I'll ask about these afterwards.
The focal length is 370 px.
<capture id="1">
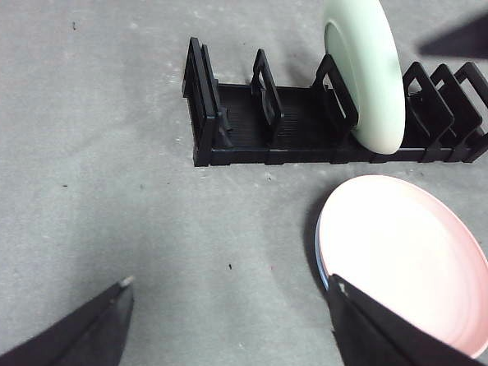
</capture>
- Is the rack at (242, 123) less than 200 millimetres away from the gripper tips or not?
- No.
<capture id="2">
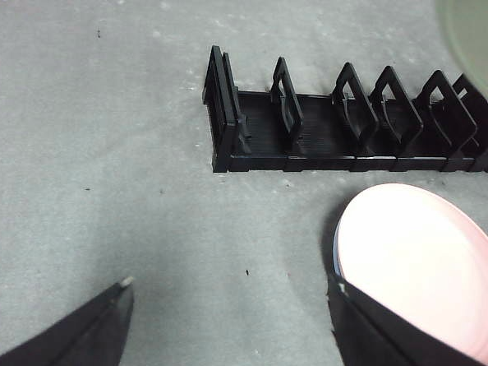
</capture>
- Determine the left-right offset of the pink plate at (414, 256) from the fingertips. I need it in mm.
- 200 millimetres to the right.
